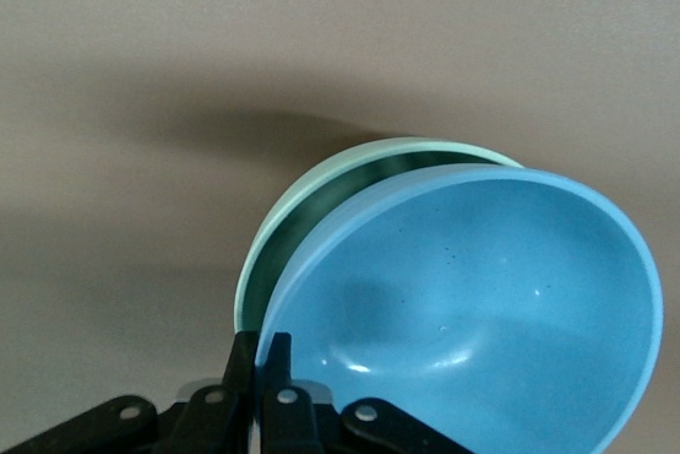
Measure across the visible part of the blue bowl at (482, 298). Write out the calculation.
Real size: about 12.1 cm
Edge pixels: (304, 239), (651, 366)
Apparent size = sqrt((651 - 304)^2 + (366 - 239)^2) = 370 px
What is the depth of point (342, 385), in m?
0.184
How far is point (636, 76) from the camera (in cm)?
21.0
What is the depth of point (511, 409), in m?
0.179
